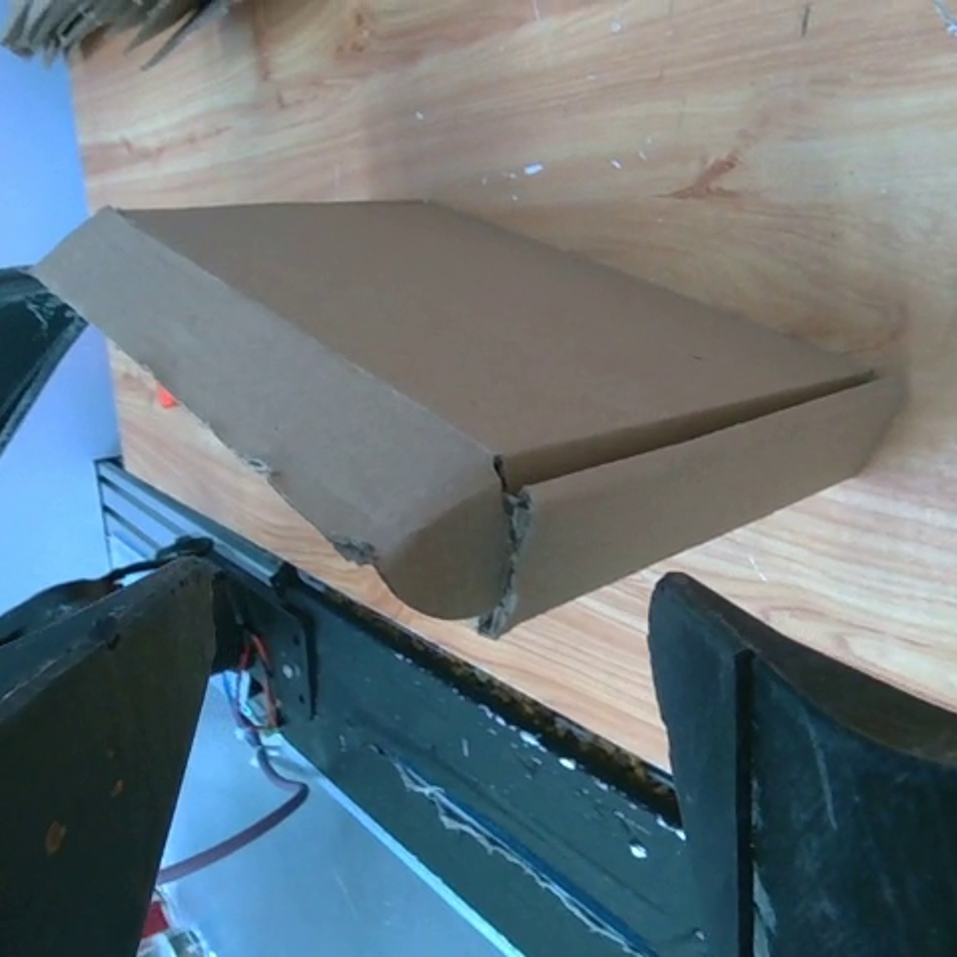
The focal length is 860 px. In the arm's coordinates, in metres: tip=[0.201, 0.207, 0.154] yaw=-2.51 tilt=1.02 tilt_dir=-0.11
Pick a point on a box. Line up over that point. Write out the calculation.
Box: at (517, 419)
Where the gripper would land: (840, 451)
Gap right in the picture ≈ -0.002 m
Gap up in the picture ≈ 0.025 m
Picture right, in the arm's axes = (cos(yaw), sin(yaw)) = (cos(-2.51), sin(-2.51)) = (-0.807, -0.590)
Picture up, in the arm's axes = (-sin(yaw), cos(yaw)) = (0.590, -0.807)
Move = gap right × picture right + gap up × picture up = -0.002 × (-0.807, -0.590) + 0.025 × (0.590, -0.807) = (0.016, -0.019) m
Goal = tip + move = (0.201, 0.207) + (0.016, -0.019) = (0.217, 0.188) m
Length of the move = √(0.016² + (-0.019)²) = 0.025 m
Lined up before the move (within 0.02 m)? 0.025 ≥ 0.02, so no
